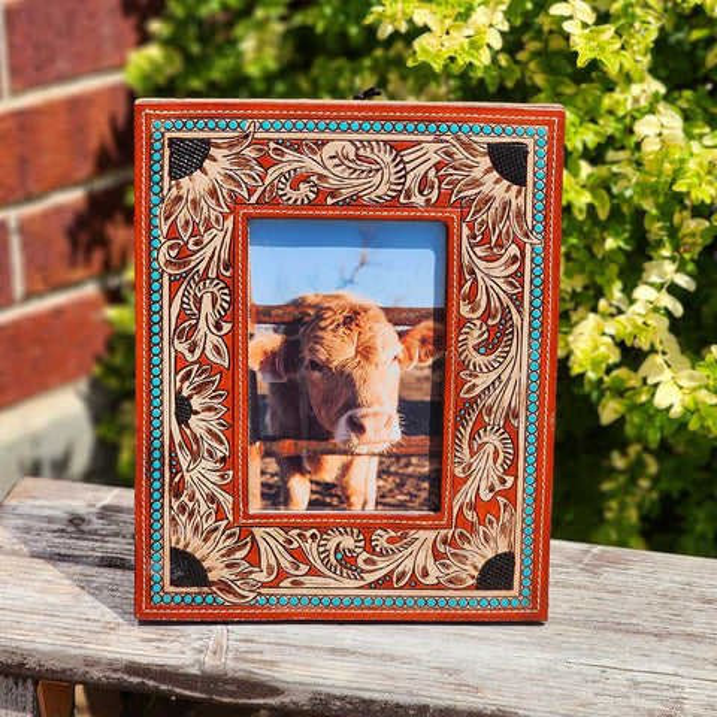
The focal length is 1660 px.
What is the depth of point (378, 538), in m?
0.850
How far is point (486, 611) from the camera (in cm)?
86.2
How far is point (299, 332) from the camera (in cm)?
83.1
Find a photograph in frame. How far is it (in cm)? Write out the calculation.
Location: (347, 360)
Endpoints: (338, 616), (351, 105)
Size in the image = √((351 - 338)² + (616 - 105)²) = 511 px
Physical size ≈ 25.7 cm
Depth = focal length · physical size / size in the image = 1660 · 25.7 / 511 = 83.5 cm
